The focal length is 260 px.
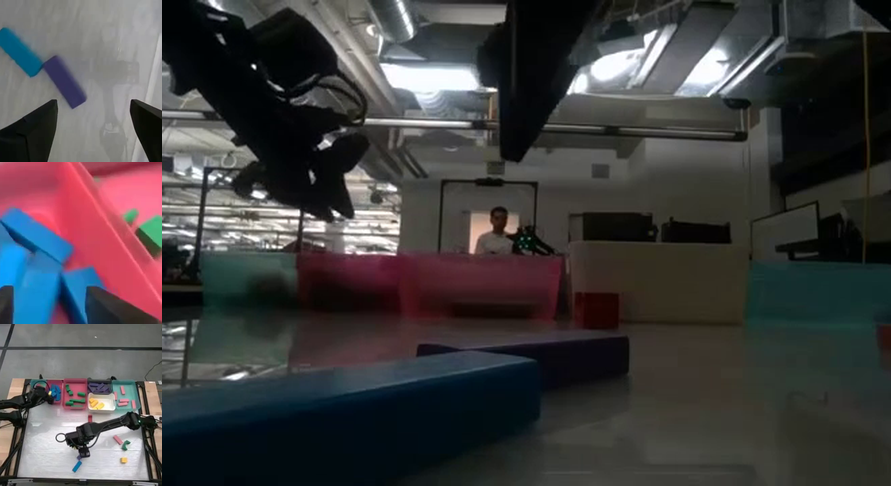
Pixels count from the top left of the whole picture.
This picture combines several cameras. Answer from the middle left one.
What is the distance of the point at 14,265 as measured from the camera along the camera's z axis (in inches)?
7.75

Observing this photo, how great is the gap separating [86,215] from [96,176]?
0.110 meters

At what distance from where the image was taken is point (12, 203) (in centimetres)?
26.8

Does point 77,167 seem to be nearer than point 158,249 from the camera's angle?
Yes

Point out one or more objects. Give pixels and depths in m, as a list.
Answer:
- blue blocks (20, 269): 0.202 m

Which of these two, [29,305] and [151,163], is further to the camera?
[151,163]

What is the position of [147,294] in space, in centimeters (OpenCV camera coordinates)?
(4.3, 3.5, 19.0)

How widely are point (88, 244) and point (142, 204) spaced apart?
0.410 ft

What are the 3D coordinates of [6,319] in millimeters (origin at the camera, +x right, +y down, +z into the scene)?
(-25, 25, 83)

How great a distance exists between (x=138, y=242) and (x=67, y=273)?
5.9 centimetres

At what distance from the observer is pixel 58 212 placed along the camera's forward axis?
27.4 centimetres

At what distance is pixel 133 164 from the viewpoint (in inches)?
13.72

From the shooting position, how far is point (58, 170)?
252 millimetres

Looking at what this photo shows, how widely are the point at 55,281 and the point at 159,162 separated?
0.235m

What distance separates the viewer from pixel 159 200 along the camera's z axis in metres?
0.346

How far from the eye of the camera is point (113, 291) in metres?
0.218

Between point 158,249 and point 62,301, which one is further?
point 158,249

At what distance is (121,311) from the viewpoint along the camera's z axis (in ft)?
0.273
